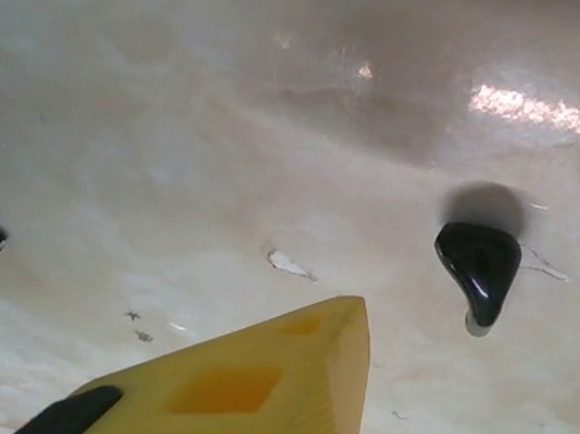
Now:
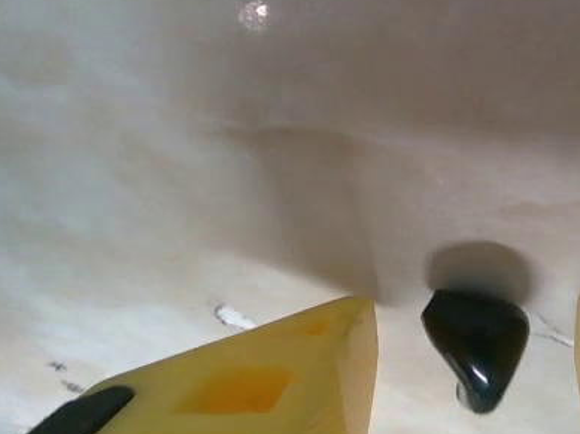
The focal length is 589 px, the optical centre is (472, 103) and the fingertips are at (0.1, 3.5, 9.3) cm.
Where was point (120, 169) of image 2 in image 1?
[202, 128]
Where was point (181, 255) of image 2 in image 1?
[243, 204]
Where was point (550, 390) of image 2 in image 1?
[547, 325]
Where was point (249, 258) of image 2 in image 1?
[298, 206]
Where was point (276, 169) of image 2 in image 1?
[321, 124]
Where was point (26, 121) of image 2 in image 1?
[134, 91]
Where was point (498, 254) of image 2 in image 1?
[496, 192]
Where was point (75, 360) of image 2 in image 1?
[147, 309]
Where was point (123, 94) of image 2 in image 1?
[208, 66]
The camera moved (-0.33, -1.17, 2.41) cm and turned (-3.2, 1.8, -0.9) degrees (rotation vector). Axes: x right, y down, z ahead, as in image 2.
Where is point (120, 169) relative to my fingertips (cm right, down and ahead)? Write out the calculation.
Same point in image 1: (202, 128)
Lens distortion: small
With the camera's turn undone = (202, 128) rotated by (3.2, -1.8, 0.9) degrees = (179, 91)
Disparity in y = 91 - 169 = -78 px
Pixels from centre = 91 - 103 = -12 px
Depth = (focal length × move down - pixels from centre × move ahead) / disparity = (589 × (-1.17) - (-12) × 2.41) / (-78) = (-689.13 - (-28.92)) / (-78) = -660.21 / (-78) = 8.5 cm
Right of the camera = (x - centre x) × depth / focal length = (120 - 472) × 8.5 / 589 = -5.1 cm
Down from the camera = (y - centre y) × depth / focal length = (169 - 103) × 8.5 / 589 = 1.0 cm
Offset = (right, down, depth) - fingertips = (-5.1, 1.0, 8.5) - (0.1, 3.5, 9.3) = (-5.2, -2.5, -0.8) cm
Is that point where the fingertips would close? no
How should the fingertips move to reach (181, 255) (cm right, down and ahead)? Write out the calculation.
Same point in image 1: (243, 204)
Lens distortion: small
With the camera's turn undone = (243, 204) rotated by (3.2, -1.8, 0.9) degrees = (222, 168)
Disparity in y = 168 - 255 = -87 px
Pixels from centre = 168 - 103 = 65 px
Depth = (focal length × move down - pixels from centre × move ahead) / disparity = (589 × (-1.17) - 65 × 2.41) / (-87) = (-689.13 - 156.65) / (-87) = -845.78 / (-87) = 9.7 cm
Right of the camera = (x - centre x) × depth / focal length = (181 - 472) × 9.7 / 589 = -4.8 cm
Down from the camera = (y - centre y) × depth / focal length = (255 - 103) × 9.7 / 589 = 2.5 cm
Offset = (right, down, depth) - fingertips = (-4.8, 2.5, 9.7) - (0.1, 3.5, 9.3) = (-4.9, -1.0, 0.4) cm
Is that point where the fingertips would close? maybe
